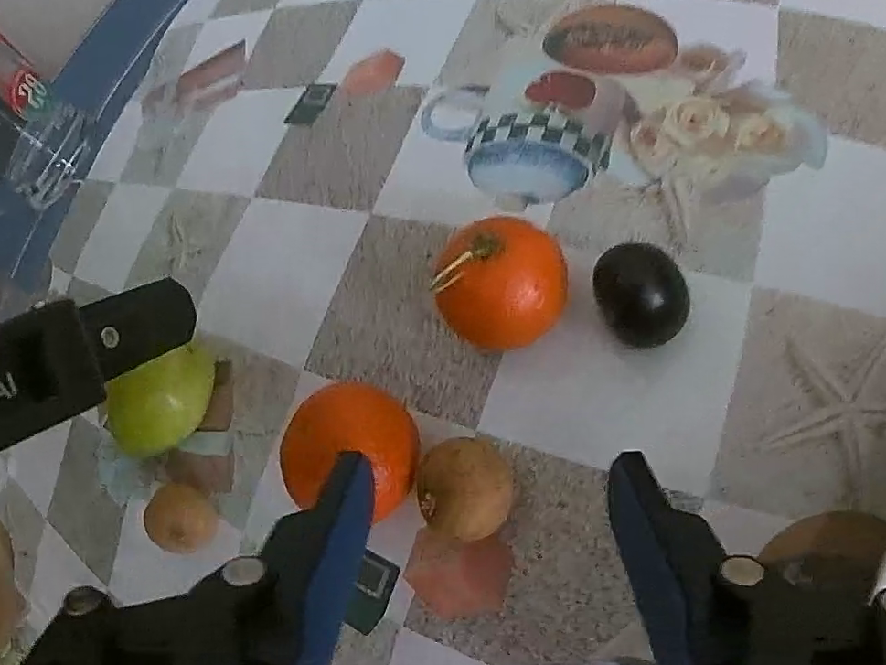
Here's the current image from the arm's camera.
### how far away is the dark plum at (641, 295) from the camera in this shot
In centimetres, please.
13.7

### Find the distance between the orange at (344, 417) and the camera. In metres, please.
0.140

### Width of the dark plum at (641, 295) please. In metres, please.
0.024

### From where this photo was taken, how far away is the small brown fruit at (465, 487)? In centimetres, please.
13.3

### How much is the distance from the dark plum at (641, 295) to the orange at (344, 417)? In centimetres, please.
8.1

